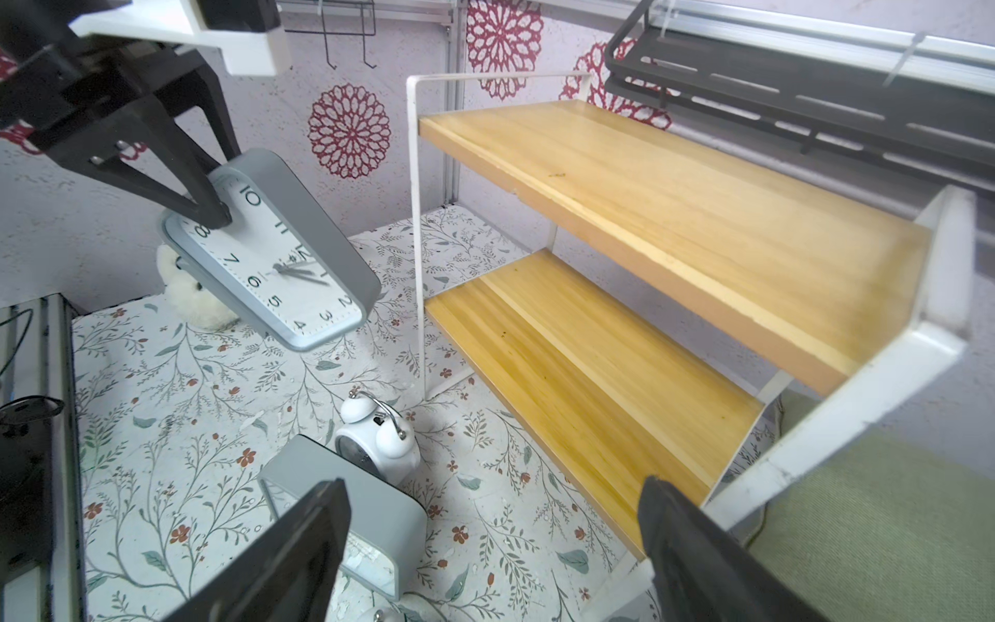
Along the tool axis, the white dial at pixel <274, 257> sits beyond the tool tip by nineteen centimetres.
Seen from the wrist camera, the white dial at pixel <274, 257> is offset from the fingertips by seventeen centimetres to the left.
